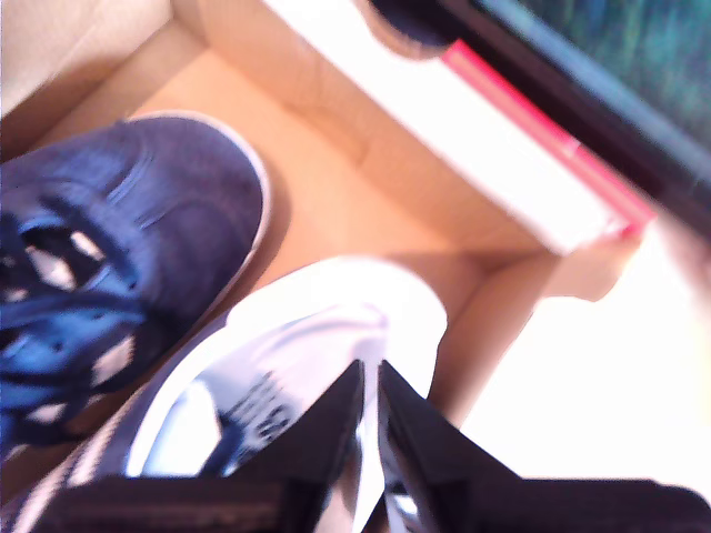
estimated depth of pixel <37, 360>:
0.158 m
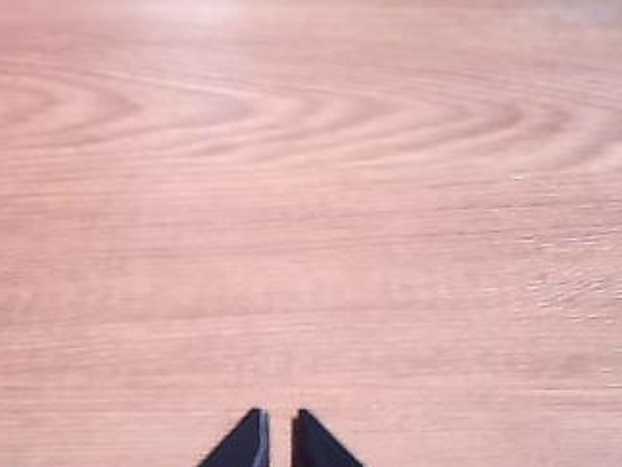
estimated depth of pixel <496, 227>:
0.263 m
